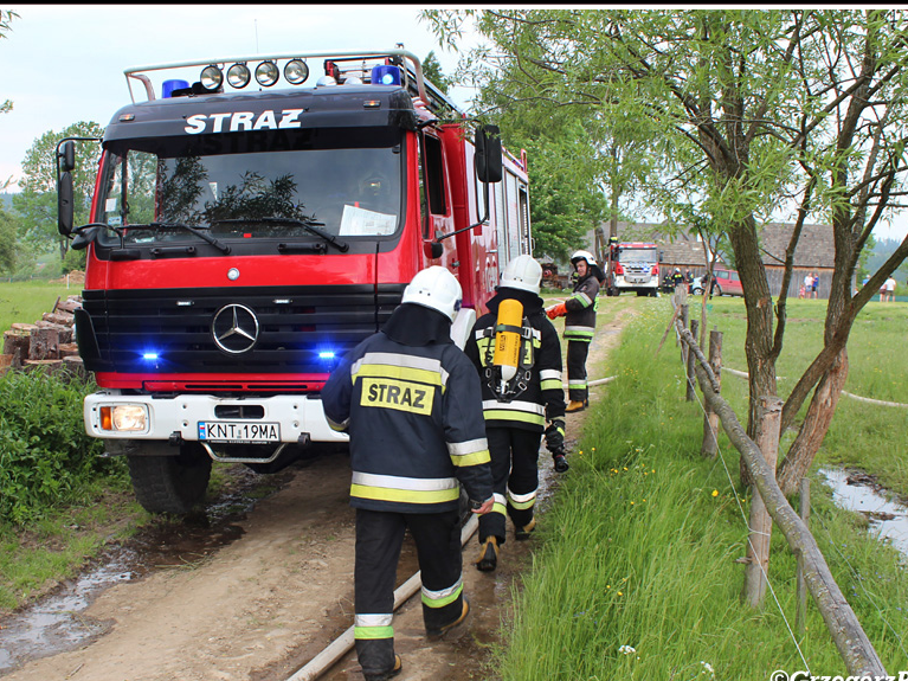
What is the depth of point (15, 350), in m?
7.89
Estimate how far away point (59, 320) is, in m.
9.19
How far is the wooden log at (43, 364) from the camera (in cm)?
728.9
